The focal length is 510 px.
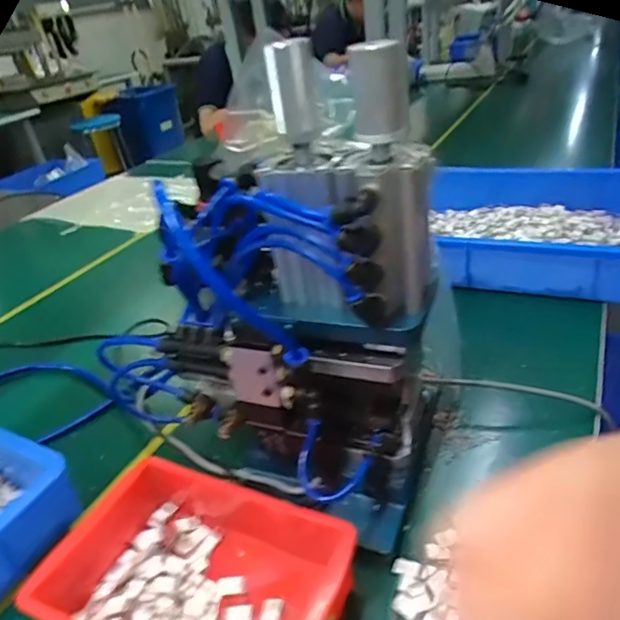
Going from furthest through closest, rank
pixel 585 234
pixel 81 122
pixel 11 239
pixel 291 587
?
1. pixel 81 122
2. pixel 11 239
3. pixel 585 234
4. pixel 291 587

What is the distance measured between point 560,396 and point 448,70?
140.3cm

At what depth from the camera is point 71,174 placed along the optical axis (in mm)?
2223

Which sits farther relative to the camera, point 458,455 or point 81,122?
point 81,122

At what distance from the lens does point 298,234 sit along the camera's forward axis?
1.046ft

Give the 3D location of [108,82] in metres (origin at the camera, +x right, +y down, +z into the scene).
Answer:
(-0.895, -1.008, 2.262)

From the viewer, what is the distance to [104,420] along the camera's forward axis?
54.9cm

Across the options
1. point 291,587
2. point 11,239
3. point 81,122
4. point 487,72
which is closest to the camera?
point 291,587

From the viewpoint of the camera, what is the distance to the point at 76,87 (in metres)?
2.11

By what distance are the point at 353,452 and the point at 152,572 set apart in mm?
181

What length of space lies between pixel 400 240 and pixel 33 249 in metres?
0.95

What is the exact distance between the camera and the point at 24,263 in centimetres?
104.7

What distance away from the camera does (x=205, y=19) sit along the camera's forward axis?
2.48 metres

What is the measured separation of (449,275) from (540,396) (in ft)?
0.79

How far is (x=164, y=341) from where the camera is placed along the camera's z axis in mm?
399

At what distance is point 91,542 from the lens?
0.39 metres

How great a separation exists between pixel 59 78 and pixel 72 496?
209.6cm

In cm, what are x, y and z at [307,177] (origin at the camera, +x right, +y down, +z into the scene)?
(-0.2, -8.4, 32.3)

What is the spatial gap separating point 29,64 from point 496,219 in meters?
2.14

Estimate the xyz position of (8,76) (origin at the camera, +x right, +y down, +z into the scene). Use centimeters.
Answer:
(-124.1, -96.2, 209.6)

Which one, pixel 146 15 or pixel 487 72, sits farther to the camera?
pixel 146 15

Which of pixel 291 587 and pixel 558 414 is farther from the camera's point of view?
pixel 558 414

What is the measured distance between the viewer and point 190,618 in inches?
14.27
